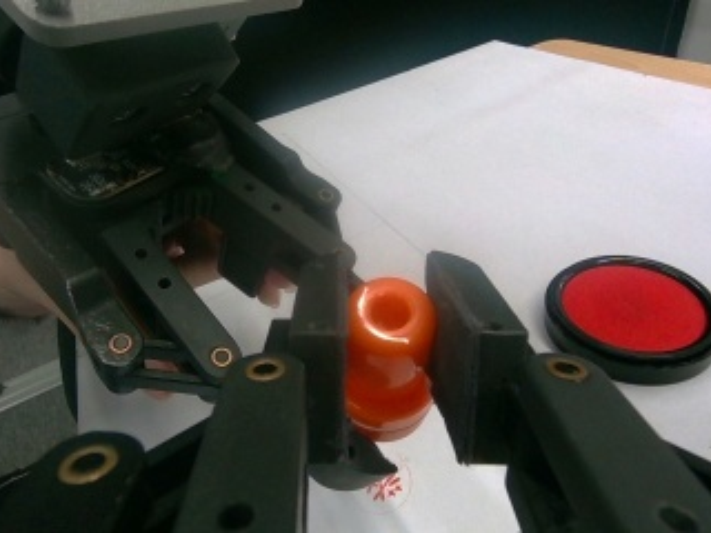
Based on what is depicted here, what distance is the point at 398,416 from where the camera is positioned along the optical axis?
3.67 inches

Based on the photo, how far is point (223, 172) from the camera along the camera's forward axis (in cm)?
14.4

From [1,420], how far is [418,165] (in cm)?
127.7

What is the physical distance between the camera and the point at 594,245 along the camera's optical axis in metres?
0.268

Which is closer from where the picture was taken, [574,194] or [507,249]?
[507,249]

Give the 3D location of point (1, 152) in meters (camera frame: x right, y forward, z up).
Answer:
(-0.093, 0.123, 0.030)

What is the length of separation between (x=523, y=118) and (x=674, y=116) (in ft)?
0.353

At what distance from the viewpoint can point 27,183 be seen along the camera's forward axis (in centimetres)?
12.3

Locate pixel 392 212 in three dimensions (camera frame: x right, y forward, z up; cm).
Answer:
(2.4, 32.5, 3.7)

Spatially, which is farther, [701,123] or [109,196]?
[701,123]

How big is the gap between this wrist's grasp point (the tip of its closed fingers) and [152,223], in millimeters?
67

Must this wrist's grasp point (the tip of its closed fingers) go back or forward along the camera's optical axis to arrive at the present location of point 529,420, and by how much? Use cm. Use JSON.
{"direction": "back", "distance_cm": 4.6}

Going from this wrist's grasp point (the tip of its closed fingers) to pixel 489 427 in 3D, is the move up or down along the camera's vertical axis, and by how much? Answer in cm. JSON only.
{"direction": "down", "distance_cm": 1.9}

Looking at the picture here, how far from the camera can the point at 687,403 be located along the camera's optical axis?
0.187m

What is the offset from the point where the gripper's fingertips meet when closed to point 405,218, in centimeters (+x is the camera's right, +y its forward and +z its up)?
(2.6, 20.4, 3.8)

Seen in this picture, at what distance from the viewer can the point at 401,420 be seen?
0.307 ft

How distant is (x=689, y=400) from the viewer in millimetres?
188

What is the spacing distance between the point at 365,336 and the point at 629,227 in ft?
0.793

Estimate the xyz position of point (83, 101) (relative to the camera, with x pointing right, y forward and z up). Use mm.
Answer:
(-57, 100, 35)

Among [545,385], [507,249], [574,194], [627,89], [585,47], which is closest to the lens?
[545,385]

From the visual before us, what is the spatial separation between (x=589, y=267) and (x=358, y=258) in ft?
0.410

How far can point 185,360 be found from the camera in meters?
0.120

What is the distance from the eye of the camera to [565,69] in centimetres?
46.9

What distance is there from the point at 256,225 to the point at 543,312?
0.507ft

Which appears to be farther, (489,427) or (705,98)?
(705,98)

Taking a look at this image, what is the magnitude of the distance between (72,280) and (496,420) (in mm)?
100

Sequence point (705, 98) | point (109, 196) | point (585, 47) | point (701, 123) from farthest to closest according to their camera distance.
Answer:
point (585, 47)
point (705, 98)
point (701, 123)
point (109, 196)
